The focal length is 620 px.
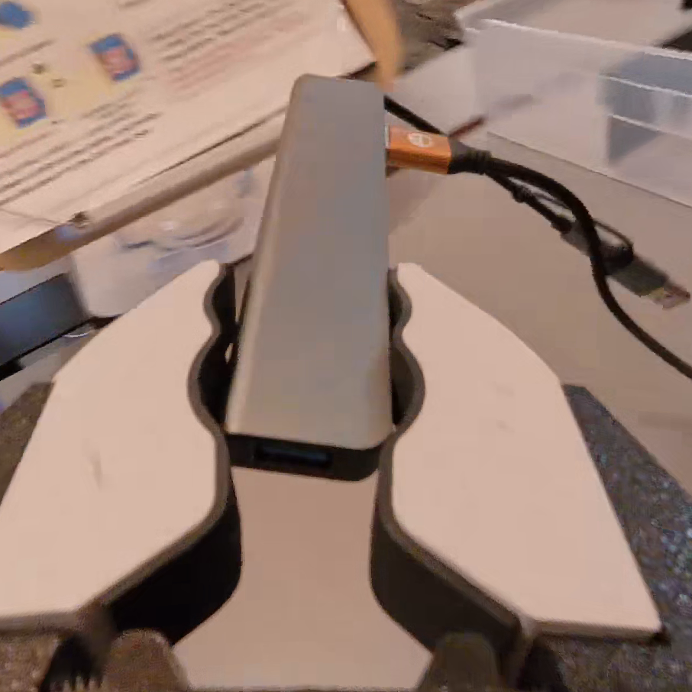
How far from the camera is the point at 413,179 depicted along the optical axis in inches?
20.54

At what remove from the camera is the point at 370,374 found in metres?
0.104

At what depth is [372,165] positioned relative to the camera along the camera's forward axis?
6.00 inches

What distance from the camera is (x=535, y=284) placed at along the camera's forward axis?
393mm

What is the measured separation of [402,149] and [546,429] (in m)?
0.106

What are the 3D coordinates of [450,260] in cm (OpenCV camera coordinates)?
(7.1, -6.1, 43.0)

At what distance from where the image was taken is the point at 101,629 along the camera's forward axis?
6.2 cm

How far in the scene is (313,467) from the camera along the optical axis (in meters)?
0.098

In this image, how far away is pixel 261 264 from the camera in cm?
12.3

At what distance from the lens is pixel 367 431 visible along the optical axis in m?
0.096

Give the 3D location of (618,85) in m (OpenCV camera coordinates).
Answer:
(0.172, -0.168, 0.399)

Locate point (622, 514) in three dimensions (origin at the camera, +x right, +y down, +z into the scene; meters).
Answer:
(0.032, 0.019, 0.076)

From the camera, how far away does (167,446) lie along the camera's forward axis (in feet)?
0.264

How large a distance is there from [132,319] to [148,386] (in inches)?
0.76
